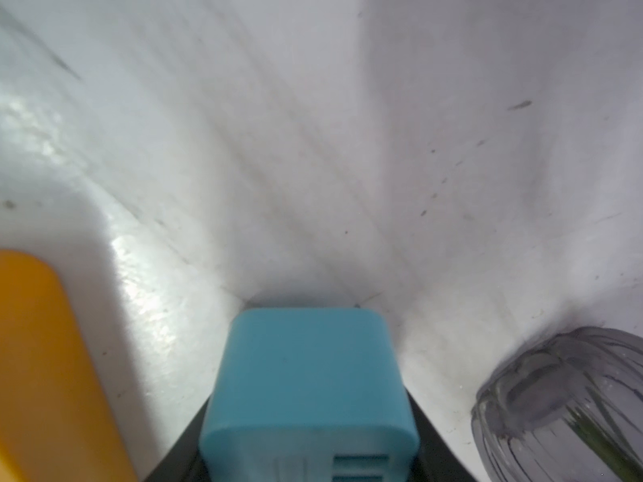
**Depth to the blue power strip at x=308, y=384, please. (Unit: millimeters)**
63 millimeters.

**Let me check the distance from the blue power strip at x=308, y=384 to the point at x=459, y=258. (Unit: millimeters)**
71 millimeters.

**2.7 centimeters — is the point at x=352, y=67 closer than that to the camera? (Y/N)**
N.

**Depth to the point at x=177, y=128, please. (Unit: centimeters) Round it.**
6 centimeters.

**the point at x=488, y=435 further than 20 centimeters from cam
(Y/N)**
N.

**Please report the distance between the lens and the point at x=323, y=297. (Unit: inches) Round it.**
4 inches.

